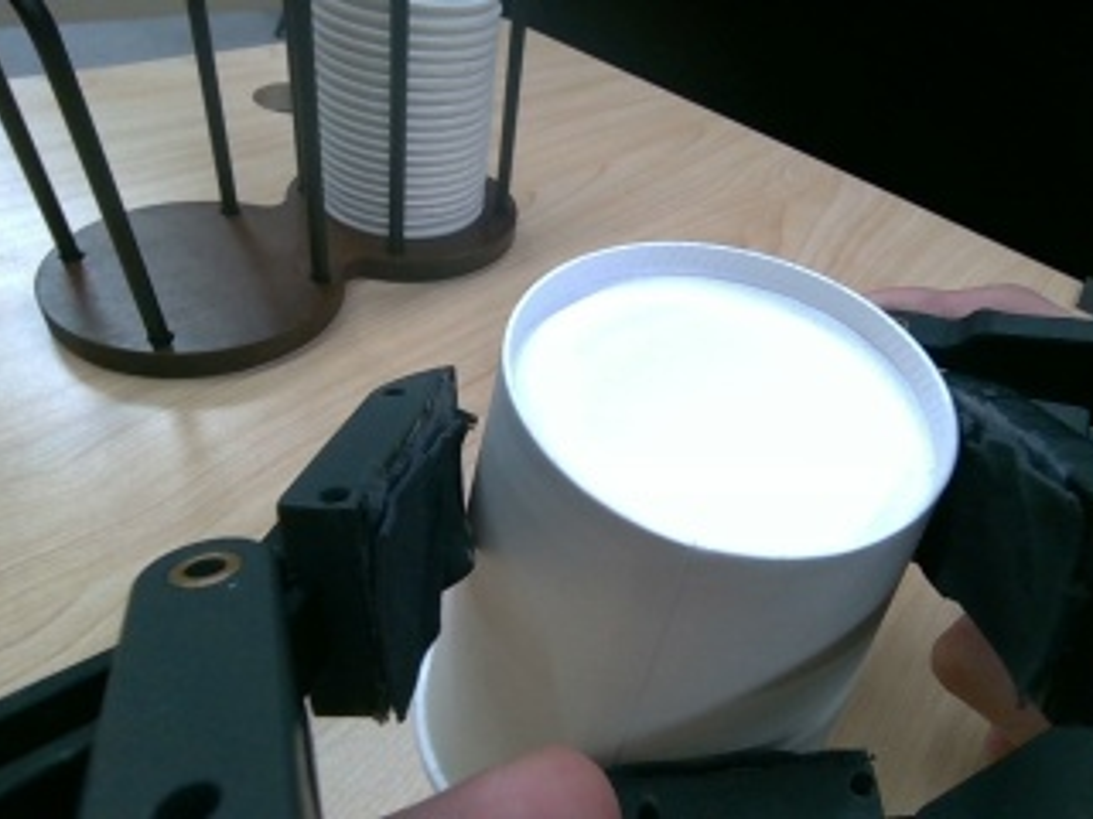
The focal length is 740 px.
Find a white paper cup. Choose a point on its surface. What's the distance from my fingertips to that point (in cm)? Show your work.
Where the fingertips would meet: pixel (674, 459), depth ≈ 11.4 cm
White paper cup: pixel (718, 448), depth ≈ 8.7 cm
Ahead = object depth - fingertip depth = 8.7 - 11.4 = -2.7 cm
Right of the fingertips ≈ 0.3 cm
Down from the fingertips ≈ -0.3 cm
Straight-line distance = sqrt(ahead^2 + right^2 + down^2) = sqrt((-2.7)^2 + 0.3^2 + (-0.3)^2) = 2.7 cm
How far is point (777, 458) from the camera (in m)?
0.087
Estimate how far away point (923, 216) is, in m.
0.480
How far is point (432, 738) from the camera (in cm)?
12.7
